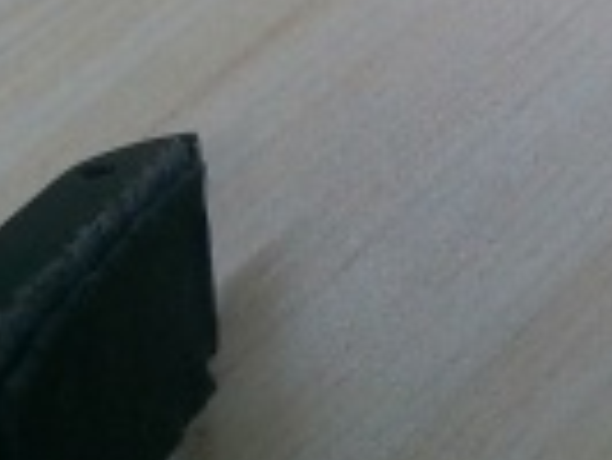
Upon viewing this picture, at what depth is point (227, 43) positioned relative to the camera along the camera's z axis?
12.5 cm

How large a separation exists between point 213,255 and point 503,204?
0.106 ft

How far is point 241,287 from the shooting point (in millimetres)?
113

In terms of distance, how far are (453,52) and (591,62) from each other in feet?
0.055

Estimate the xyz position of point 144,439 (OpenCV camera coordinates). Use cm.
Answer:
(-1.2, 1.6, 8.2)

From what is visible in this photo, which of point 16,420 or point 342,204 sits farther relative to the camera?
point 342,204

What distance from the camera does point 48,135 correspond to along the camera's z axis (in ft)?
0.409

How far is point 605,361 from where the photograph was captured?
101mm

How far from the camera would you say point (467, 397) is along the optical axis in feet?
0.338

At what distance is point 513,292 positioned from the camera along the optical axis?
10.6cm

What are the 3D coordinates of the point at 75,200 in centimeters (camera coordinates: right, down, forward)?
(-1.7, -0.3, 8.3)

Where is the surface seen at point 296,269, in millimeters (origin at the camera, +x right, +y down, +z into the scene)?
(0, 4, 112)

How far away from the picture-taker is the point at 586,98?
11.3cm

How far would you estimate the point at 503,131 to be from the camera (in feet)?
0.372

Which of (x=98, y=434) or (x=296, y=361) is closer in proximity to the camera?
(x=98, y=434)

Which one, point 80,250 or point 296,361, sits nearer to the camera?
point 80,250

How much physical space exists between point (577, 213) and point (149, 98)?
0.052m

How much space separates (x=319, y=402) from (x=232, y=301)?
0.015 m

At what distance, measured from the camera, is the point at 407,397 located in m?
0.105
